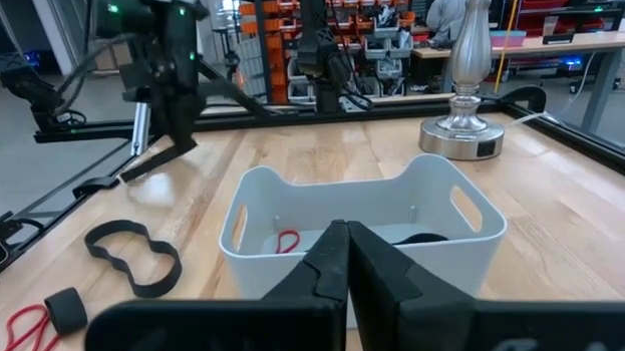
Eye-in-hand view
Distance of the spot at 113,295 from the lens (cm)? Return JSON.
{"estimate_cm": 27.4}
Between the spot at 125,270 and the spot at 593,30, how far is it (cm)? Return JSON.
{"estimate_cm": 357.1}
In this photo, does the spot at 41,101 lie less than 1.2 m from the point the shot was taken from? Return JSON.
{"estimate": true}
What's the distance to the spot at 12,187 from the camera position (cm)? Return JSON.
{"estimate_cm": 208.5}
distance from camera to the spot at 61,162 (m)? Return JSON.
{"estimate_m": 2.384}
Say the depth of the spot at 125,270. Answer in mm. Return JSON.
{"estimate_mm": 293}
